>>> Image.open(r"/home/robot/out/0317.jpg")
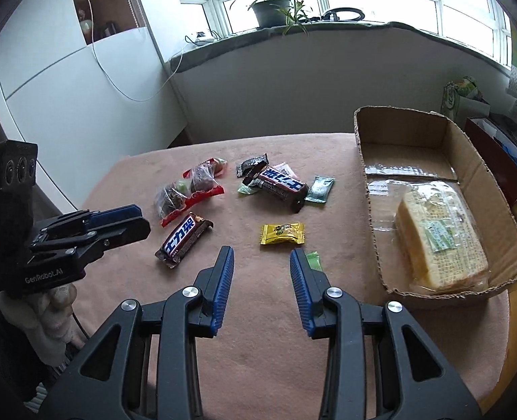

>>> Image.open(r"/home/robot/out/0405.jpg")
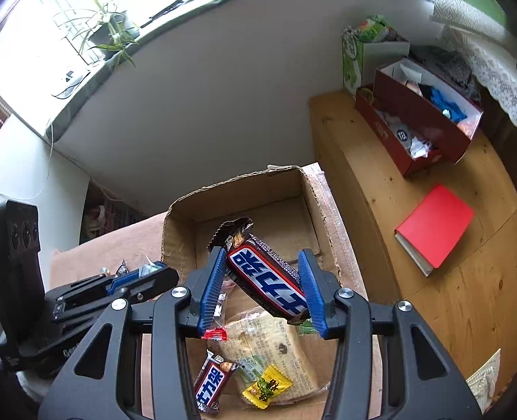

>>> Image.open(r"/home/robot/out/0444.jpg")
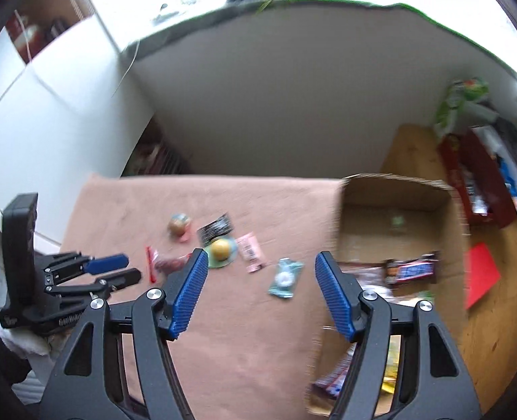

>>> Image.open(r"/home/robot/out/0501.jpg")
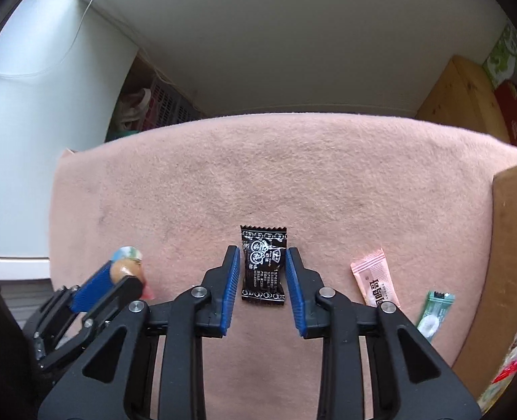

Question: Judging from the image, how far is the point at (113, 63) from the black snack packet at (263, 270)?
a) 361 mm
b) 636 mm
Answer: b

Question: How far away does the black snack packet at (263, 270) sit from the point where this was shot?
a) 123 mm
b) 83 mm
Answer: a

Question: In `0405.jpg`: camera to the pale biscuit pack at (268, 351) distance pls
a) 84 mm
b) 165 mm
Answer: b

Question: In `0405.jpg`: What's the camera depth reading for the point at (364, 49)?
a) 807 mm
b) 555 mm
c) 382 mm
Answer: c

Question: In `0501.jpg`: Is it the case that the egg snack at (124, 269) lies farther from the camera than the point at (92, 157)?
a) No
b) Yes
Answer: a

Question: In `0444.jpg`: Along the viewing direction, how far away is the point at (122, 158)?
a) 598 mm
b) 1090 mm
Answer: a

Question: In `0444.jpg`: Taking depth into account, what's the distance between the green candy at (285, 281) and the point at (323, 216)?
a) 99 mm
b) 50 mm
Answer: a

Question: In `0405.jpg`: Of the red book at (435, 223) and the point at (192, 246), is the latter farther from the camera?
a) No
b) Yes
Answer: a

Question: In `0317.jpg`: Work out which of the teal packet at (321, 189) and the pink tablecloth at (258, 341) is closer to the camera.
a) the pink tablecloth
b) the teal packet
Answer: a

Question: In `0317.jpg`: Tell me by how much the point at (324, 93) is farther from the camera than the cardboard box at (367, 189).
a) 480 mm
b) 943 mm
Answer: a

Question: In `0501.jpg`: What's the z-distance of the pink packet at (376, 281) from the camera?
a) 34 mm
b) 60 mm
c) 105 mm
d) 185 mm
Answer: c

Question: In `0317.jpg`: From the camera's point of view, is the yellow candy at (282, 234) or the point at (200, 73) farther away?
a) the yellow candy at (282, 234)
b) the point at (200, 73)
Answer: b

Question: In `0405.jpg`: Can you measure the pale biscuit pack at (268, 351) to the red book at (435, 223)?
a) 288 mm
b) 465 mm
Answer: b

